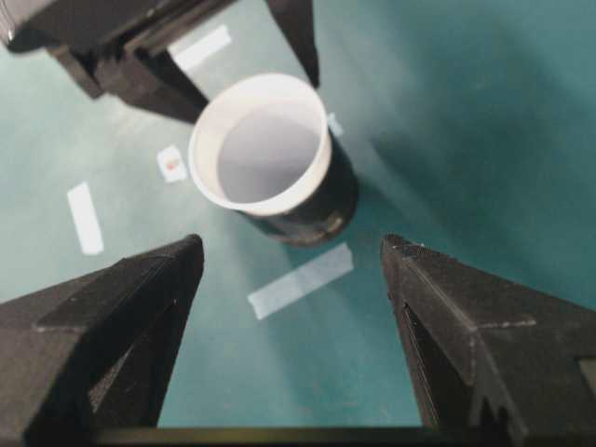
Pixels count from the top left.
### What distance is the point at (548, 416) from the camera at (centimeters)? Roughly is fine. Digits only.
8

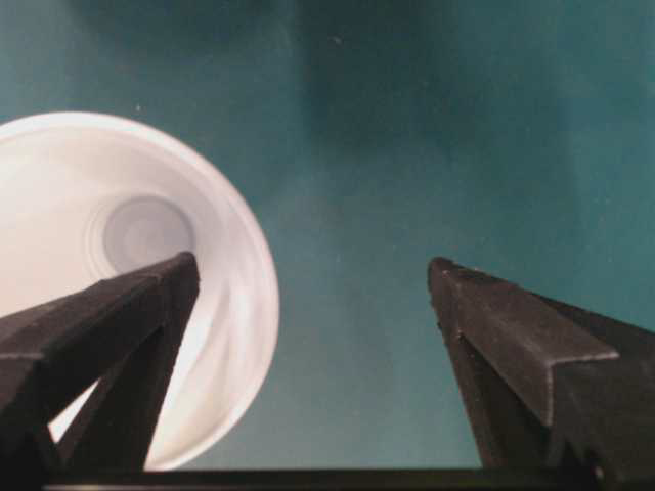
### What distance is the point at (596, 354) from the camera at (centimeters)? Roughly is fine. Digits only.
9

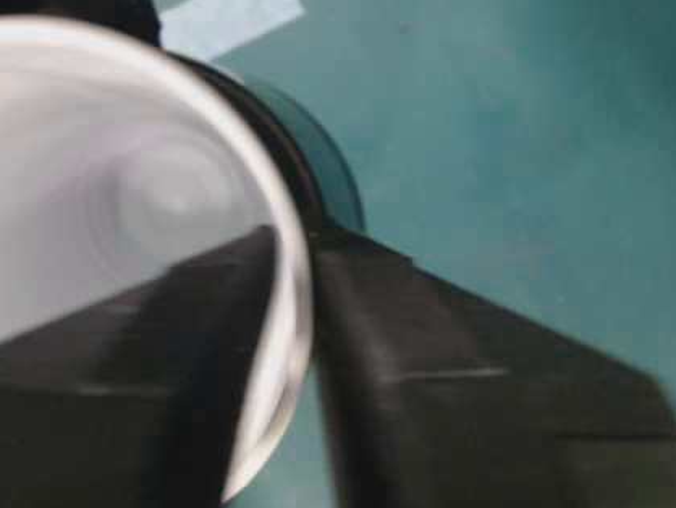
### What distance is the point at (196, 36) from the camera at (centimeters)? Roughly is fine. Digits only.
28

